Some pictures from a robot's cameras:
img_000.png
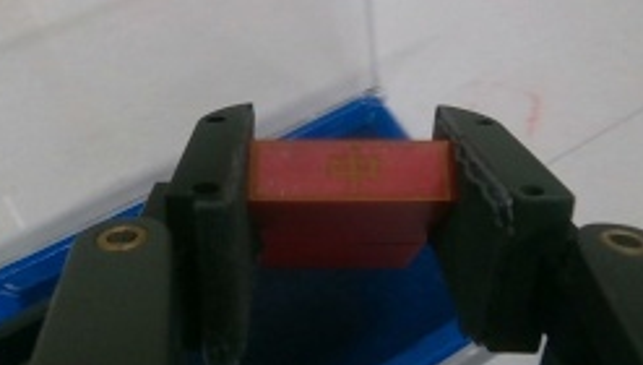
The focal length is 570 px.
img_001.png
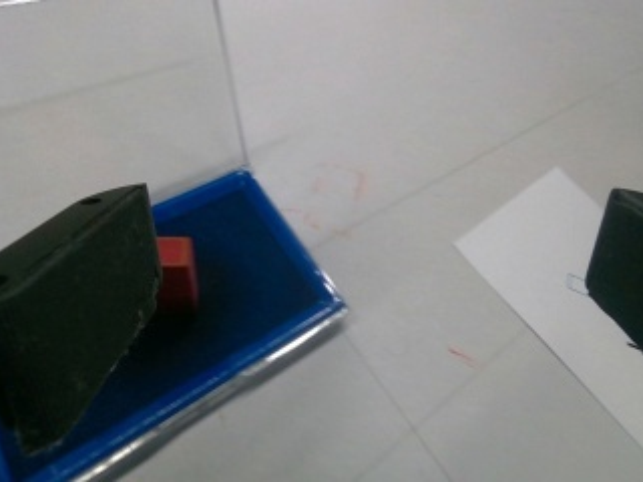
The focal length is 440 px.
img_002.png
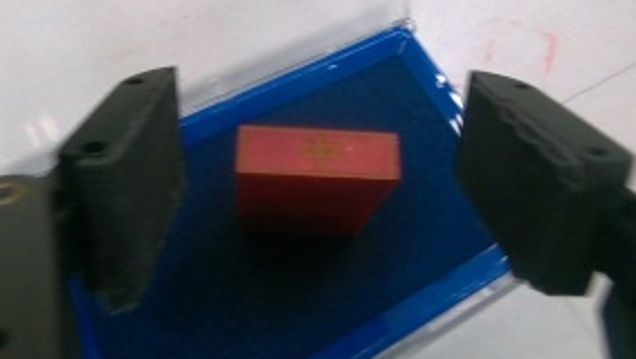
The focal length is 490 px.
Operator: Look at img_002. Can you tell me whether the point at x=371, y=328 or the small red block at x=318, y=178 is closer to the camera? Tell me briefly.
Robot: Should be the small red block at x=318, y=178.
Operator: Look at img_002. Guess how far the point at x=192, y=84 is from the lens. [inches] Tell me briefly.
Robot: 6.5 inches.
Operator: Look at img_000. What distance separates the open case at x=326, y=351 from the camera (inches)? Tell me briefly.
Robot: Maybe 5.8 inches.
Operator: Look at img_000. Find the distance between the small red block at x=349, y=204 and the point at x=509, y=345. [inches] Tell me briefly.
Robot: ~1.3 inches
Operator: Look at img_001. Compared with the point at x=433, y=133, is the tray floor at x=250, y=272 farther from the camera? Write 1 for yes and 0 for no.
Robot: 0
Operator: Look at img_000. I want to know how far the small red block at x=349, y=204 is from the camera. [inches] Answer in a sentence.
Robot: That's 3.8 inches.
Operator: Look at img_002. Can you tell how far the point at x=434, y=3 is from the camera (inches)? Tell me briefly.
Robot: 7.5 inches or so.
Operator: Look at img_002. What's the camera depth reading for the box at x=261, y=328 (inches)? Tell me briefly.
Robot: Close to 4.9 inches.
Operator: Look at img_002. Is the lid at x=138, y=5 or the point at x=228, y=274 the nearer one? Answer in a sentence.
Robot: The point at x=228, y=274 is closer to the camera.
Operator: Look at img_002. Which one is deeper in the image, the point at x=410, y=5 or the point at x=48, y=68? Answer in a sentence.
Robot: The point at x=410, y=5 is farther.
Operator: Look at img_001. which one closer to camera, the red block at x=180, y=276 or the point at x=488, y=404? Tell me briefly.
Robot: The red block at x=180, y=276, by the look of it.
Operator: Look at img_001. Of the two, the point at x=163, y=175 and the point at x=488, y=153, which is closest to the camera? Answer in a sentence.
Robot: The nearer one is the point at x=163, y=175.
